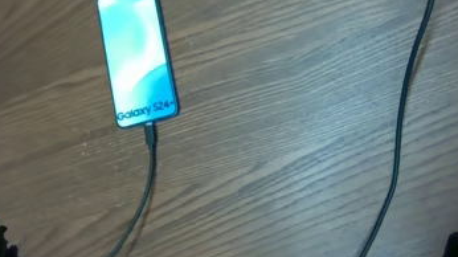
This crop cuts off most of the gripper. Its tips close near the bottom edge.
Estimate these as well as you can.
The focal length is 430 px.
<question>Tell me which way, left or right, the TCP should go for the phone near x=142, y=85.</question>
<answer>left</answer>
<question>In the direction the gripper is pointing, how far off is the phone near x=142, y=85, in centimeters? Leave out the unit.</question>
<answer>35.9</answer>
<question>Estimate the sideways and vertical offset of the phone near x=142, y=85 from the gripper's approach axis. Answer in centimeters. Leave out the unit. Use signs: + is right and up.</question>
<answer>[-10.3, -11.4]</answer>
